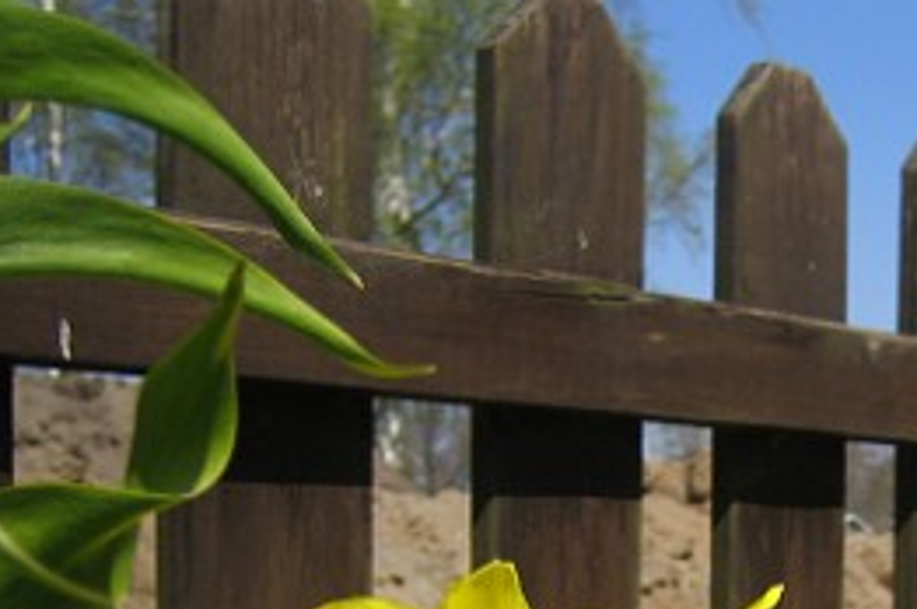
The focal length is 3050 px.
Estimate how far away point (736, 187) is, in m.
1.91
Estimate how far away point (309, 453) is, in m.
1.57
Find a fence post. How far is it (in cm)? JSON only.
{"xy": [782, 278], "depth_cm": 193.5}
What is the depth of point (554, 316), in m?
1.68
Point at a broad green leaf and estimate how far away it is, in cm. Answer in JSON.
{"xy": [190, 407], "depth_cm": 79.8}
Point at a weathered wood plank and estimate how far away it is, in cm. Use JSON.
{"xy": [568, 348], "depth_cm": 169.4}
